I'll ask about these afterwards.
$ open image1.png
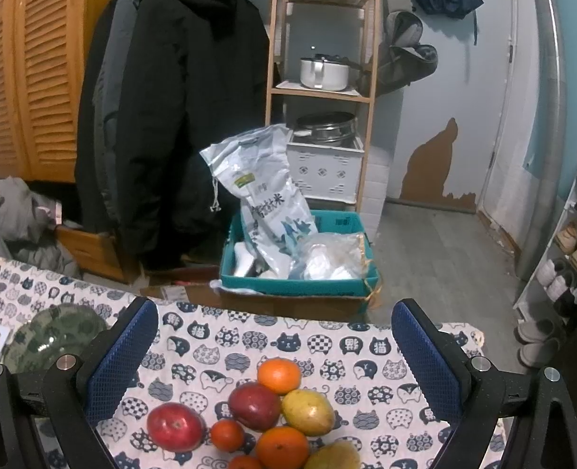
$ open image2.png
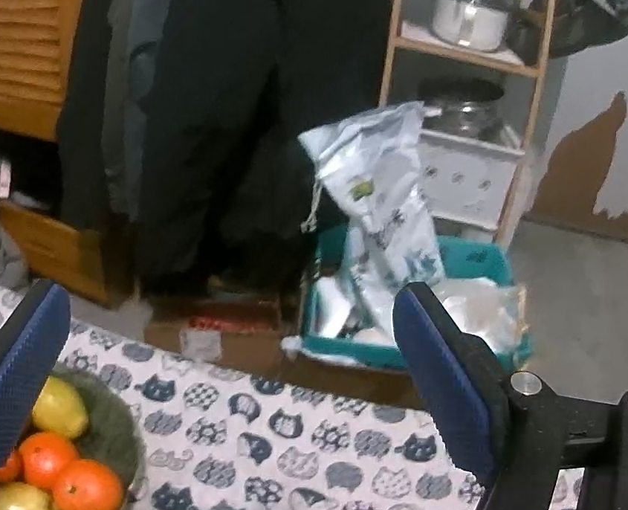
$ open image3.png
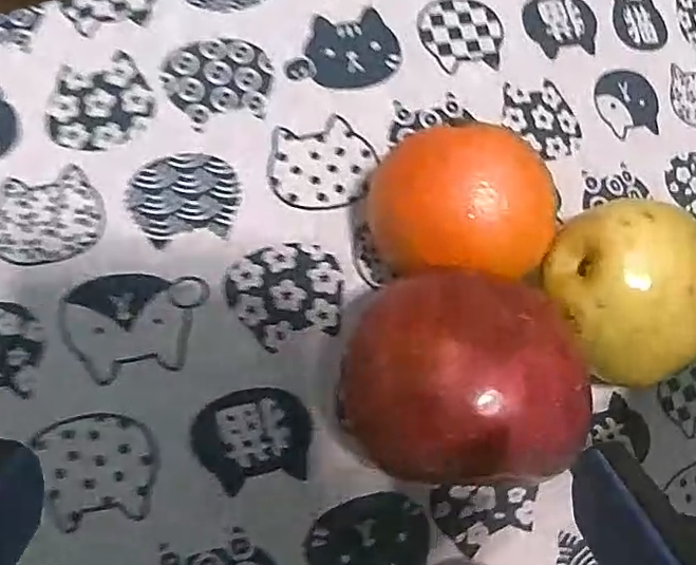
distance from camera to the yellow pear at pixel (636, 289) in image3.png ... 18.1 cm.
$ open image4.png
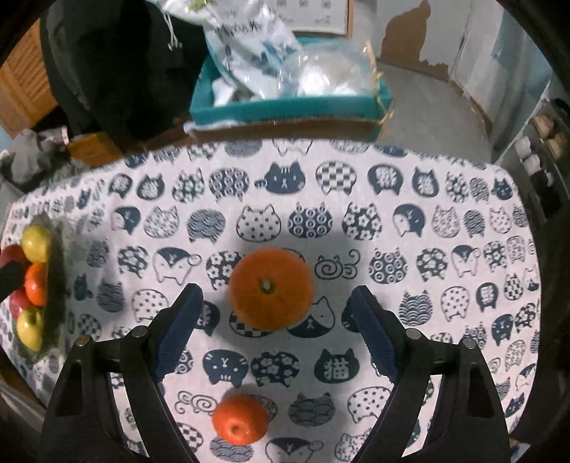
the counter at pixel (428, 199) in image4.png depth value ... 19.1 cm.
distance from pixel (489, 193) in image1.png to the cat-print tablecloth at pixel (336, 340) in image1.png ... 166.9 cm.
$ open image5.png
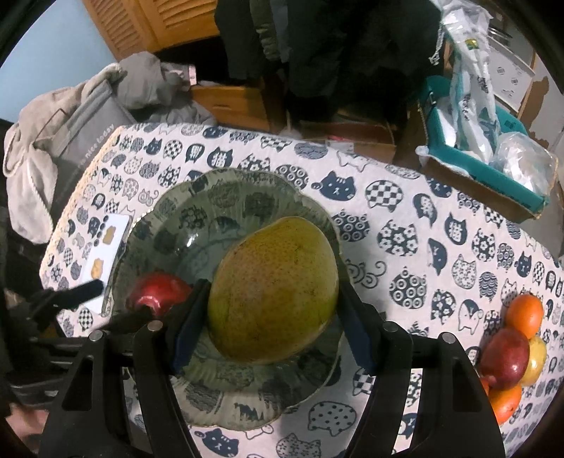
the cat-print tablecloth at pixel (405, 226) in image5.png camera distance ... 18.0 cm.
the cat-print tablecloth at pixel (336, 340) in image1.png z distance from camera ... 45.8 cm.
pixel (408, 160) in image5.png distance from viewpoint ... 39.2 cm.
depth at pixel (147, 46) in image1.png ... 50.4 cm.
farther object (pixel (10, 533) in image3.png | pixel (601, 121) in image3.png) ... Pixel (601, 121) in image3.png.
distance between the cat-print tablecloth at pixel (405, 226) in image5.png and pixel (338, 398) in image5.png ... 16.7 cm.
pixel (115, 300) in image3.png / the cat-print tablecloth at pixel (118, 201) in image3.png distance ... 3.7 cm.
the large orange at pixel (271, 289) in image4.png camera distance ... 13.6 cm.
